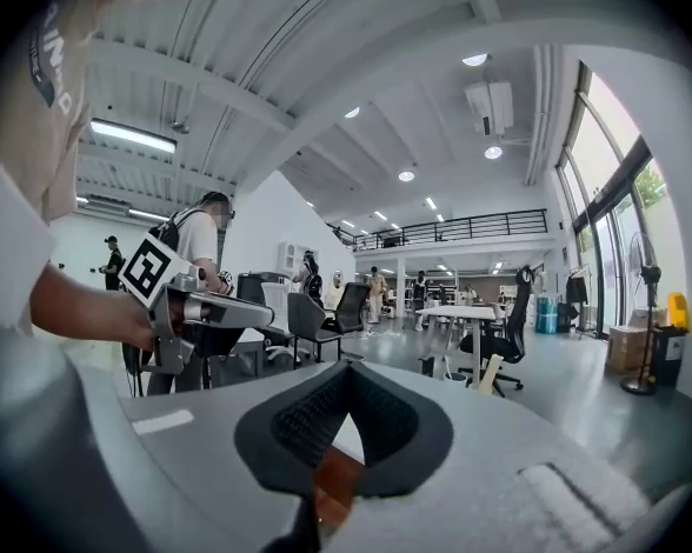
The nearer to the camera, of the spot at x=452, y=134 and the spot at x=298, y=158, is the spot at x=452, y=134.
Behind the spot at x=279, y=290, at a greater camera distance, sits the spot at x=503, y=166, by 2.35 meters.
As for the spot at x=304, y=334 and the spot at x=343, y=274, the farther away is the spot at x=343, y=274.
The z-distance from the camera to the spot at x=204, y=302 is 0.17 meters.
